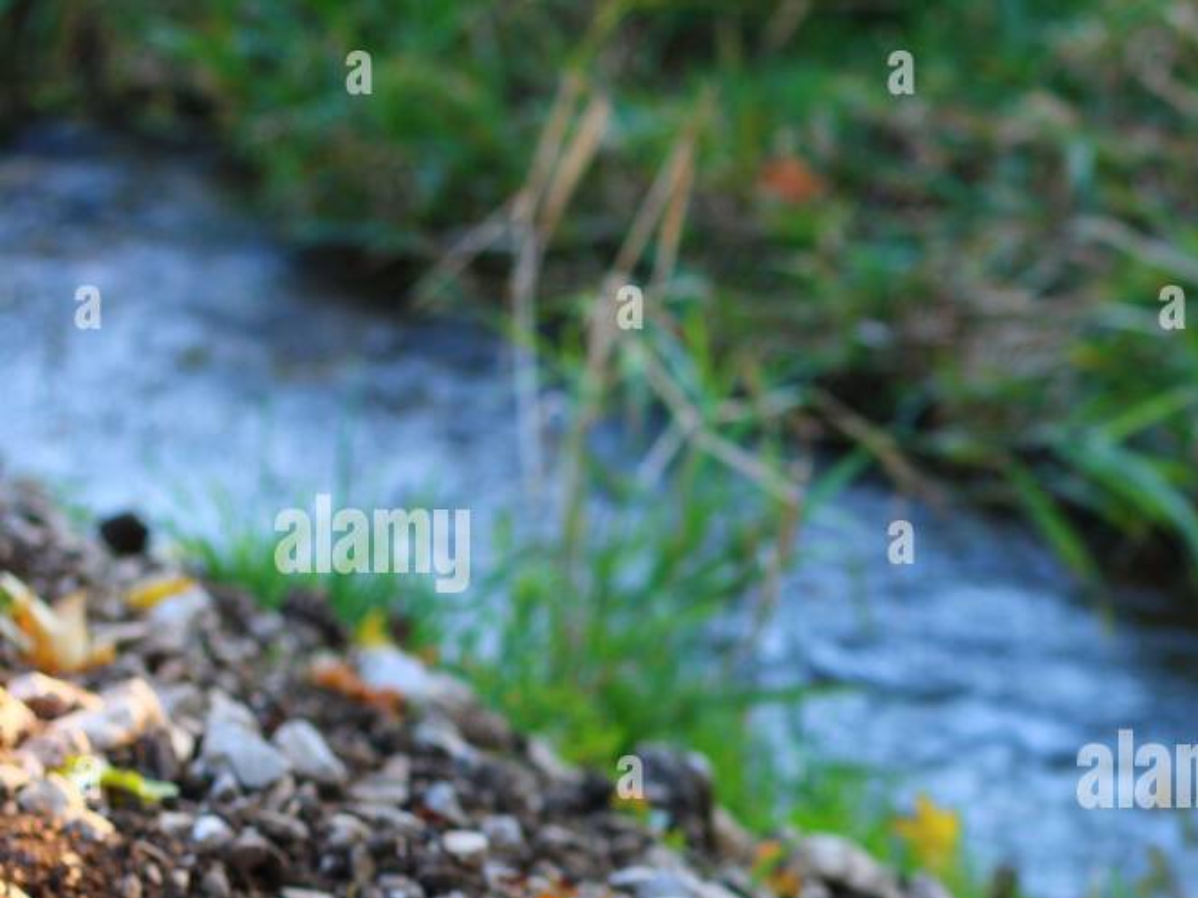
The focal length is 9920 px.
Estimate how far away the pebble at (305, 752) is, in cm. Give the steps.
Edge pixels: (286, 721), (333, 785)
Physical size ≈ 2.1 cm
Size in the image = √((333 - 286)² + (785 - 721)²) = 79 px
Depth = focal length · physical size / size in the image = 9920 · 2.1 / 79 = 263.7 cm
